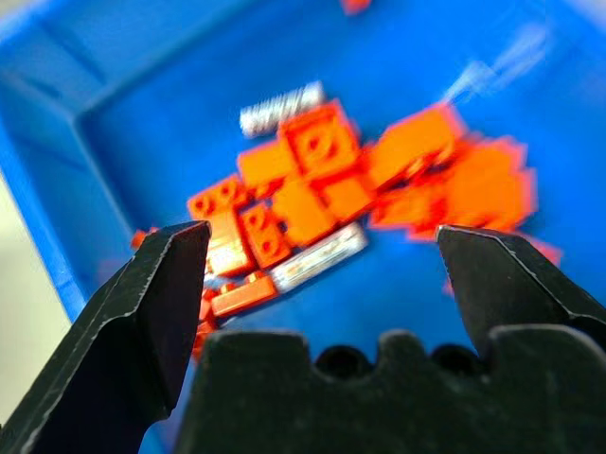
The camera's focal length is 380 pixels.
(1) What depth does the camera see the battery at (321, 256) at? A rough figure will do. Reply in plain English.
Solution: Maybe 173 millimeters.
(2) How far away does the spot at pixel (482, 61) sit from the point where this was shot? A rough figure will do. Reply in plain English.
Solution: Looks like 184 millimeters.
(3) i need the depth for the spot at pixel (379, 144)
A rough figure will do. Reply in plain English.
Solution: 178 millimeters or so.
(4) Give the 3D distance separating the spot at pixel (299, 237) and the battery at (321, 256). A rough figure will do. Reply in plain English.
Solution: About 14 millimeters apart.
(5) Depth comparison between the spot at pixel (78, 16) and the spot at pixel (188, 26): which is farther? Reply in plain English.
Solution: The spot at pixel (188, 26), it's more distant.
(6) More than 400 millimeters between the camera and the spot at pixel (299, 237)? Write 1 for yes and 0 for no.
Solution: 0
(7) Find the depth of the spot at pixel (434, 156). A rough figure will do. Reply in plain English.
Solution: Depth: 168 millimeters.
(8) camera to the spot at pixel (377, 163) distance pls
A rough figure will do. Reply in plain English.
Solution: That's 176 millimeters.
